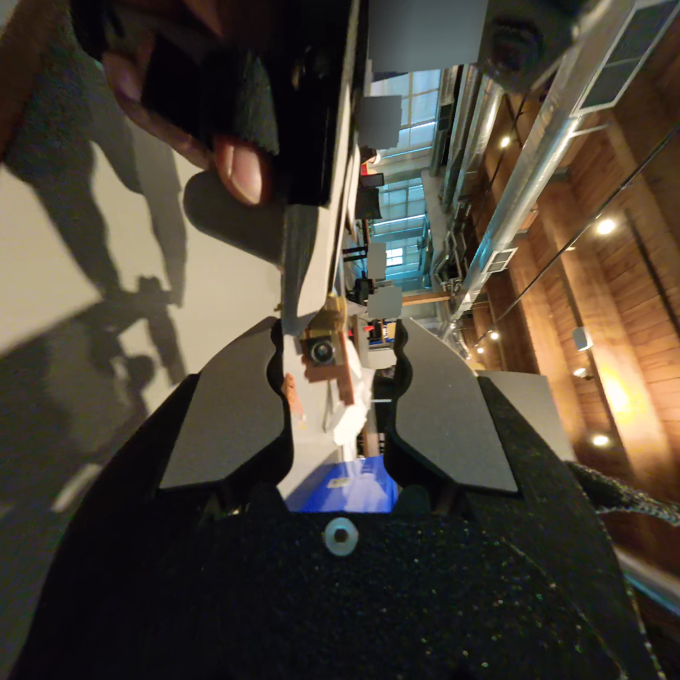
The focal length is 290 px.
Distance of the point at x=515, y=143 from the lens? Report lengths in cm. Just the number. 434.4
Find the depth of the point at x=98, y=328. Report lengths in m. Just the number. 0.126
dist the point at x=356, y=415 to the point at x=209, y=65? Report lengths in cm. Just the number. 55.0
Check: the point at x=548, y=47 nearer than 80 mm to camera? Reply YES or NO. NO.
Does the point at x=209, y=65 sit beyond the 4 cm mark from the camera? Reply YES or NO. YES.
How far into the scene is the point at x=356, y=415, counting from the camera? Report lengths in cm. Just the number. 57.8
